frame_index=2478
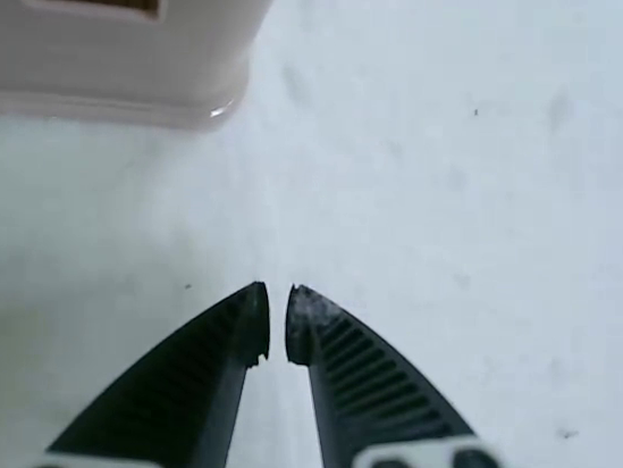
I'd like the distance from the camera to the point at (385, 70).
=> Along the camera's viewing axis, the point at (385, 70) is 19.4 cm out.
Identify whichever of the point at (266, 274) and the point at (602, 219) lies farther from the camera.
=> Of the point at (266, 274) and the point at (602, 219), the one farther from the camera is the point at (602, 219).
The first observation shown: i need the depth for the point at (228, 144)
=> The range from the camera to the point at (228, 144) is 17.1 cm.
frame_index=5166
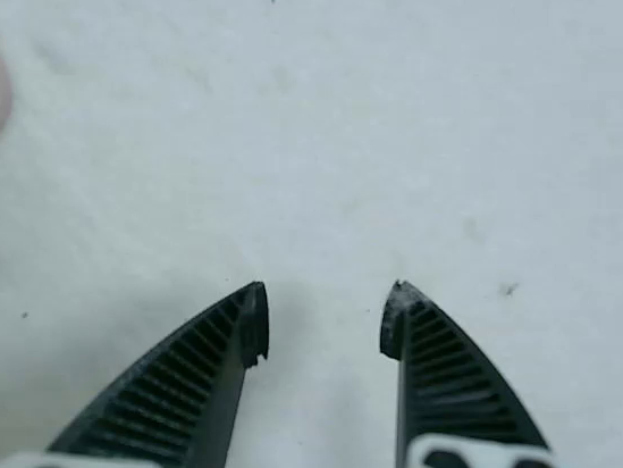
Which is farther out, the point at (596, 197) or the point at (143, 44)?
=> Of the point at (596, 197) and the point at (143, 44), the one sitting further away is the point at (596, 197).
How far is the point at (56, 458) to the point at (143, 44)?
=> The distance separating the point at (56, 458) and the point at (143, 44) is roughly 14.5 cm.
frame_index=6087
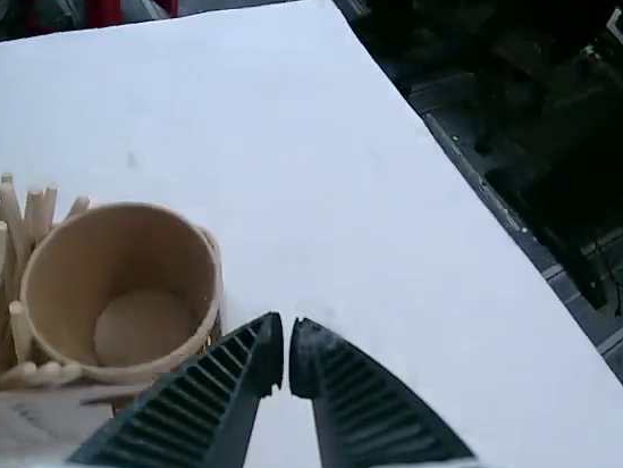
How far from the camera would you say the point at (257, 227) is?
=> The picture puts the point at (257, 227) at a depth of 42.5 cm.
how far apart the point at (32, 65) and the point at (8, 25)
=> The segment joining the point at (32, 65) and the point at (8, 25) has a length of 117.9 cm.
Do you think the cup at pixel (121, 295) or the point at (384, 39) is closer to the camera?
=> Weighing the cup at pixel (121, 295) against the point at (384, 39) for camera distance, the nearer is the cup at pixel (121, 295).
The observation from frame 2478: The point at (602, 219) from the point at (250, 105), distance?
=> From the point at (602, 219) to the point at (250, 105) it is 14.5 cm.
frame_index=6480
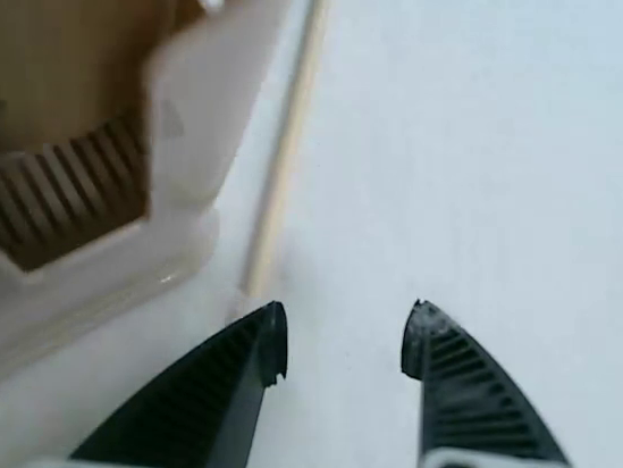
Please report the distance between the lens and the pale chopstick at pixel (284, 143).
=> The pale chopstick at pixel (284, 143) appears at a camera distance of 17.3 cm.
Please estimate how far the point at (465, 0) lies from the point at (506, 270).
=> Straight-line distance, the point at (465, 0) to the point at (506, 270): 11.7 cm.
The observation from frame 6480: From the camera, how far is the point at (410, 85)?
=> Relative to the camera, the point at (410, 85) sits at a depth of 19.7 cm.
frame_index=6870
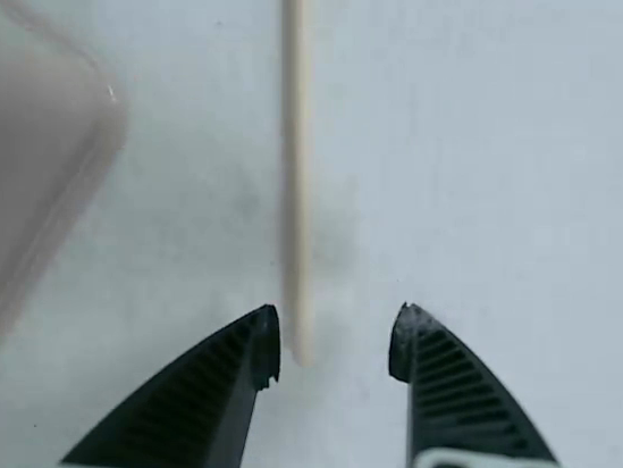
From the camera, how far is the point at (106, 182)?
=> The scene depth at the point at (106, 182) is 13.9 cm.
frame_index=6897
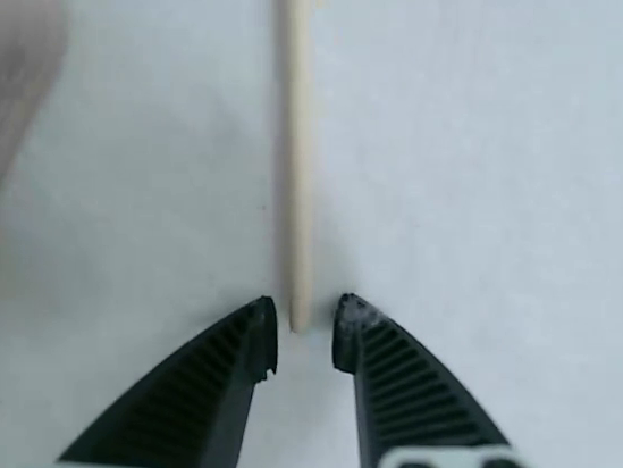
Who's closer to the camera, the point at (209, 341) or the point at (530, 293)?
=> For the point at (209, 341) versus the point at (530, 293), closer to the camera is the point at (209, 341).
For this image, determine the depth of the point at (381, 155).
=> The depth of the point at (381, 155) is 12.9 cm.
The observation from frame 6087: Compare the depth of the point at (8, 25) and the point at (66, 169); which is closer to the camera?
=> When the point at (8, 25) and the point at (66, 169) are compared by distance to the camera, the closer is the point at (66, 169).
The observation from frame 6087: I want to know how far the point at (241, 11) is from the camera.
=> The point at (241, 11) is at a depth of 55.0 cm.
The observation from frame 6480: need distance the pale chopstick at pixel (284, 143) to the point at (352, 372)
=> The actual distance between the pale chopstick at pixel (284, 143) and the point at (352, 372) is close to 7.8 cm.
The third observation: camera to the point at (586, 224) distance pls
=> Measured from the camera, the point at (586, 224) is 166.7 cm away.
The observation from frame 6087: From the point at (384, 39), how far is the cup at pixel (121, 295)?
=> The Euclidean distance from the point at (384, 39) to the cup at pixel (121, 295) measures 175.2 cm.
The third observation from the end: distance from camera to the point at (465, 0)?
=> The estimated depth of the point at (465, 0) from the camera is 21.9 cm.
